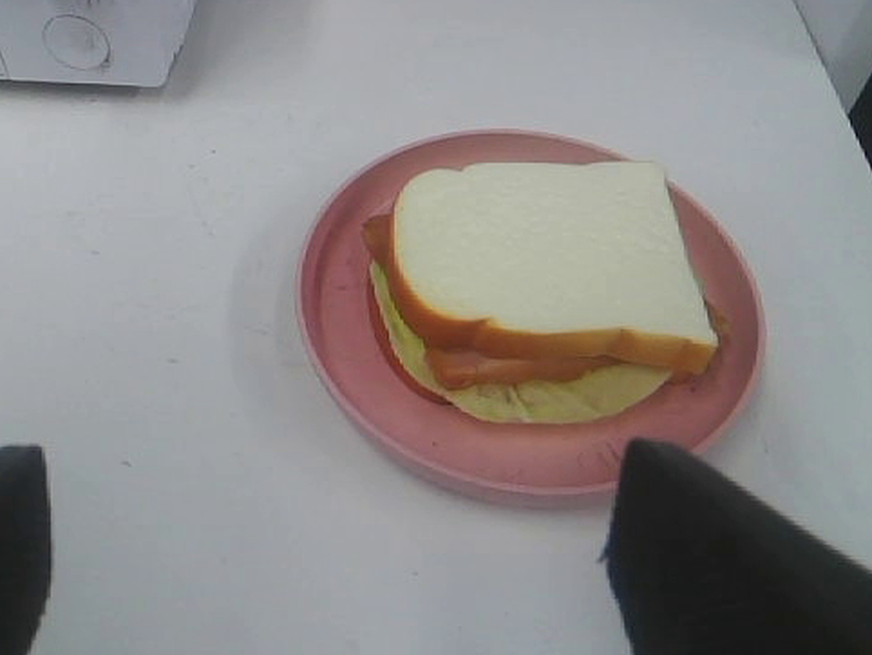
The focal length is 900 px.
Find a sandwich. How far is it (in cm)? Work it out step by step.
Position in the image: (538, 290)
Endpoints: (373, 311), (692, 273)
Apparent size = sqrt((692 - 373)^2 + (311 - 273)^2) = 321 px
Real size: about 13.9 cm
Depth = focal length * real size / apparent size = 900 * 13.9 / 321 = 39.0 cm
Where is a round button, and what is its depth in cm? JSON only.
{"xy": [71, 37], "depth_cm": 50.0}
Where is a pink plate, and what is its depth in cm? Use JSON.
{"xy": [498, 462], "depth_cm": 38.5}
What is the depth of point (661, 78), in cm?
56.3
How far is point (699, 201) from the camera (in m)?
0.496
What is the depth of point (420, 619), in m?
0.350
